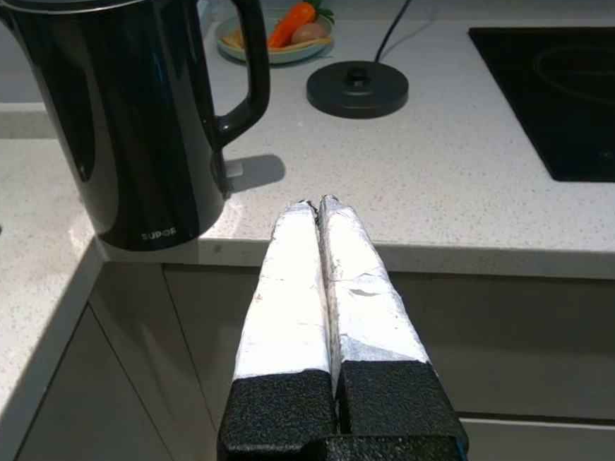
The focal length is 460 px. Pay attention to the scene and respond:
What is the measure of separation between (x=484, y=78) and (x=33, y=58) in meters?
0.604

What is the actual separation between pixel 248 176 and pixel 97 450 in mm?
364

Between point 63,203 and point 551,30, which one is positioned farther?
point 551,30

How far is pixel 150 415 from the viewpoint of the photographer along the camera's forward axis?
668 mm

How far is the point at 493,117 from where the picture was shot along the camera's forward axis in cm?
61.6

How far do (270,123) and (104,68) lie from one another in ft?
1.019

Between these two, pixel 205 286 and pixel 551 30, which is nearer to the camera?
pixel 205 286

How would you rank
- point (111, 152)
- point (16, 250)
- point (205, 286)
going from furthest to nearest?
point (205, 286) > point (16, 250) > point (111, 152)

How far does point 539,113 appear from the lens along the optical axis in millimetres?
613

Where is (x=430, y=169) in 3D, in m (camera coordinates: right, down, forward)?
(0.140, -0.069, 0.533)

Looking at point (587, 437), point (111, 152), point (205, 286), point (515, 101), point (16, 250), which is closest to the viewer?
point (111, 152)

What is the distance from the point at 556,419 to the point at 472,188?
46.6 cm

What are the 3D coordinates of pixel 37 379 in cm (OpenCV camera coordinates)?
(-21.9, 12.1, 34.8)

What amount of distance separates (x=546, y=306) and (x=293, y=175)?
318 mm

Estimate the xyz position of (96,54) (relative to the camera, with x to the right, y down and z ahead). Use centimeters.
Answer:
(-14.3, -11.9, 29.8)

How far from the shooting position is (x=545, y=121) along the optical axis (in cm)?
60.2

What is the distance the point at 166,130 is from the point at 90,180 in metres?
0.082

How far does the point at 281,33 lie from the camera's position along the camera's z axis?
29.47 inches

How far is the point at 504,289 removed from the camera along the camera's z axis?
19.84 inches

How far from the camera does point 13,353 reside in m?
0.340

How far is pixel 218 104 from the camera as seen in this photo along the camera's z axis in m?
0.635

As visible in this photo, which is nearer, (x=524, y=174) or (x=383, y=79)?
(x=524, y=174)

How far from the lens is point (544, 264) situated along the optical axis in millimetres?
457
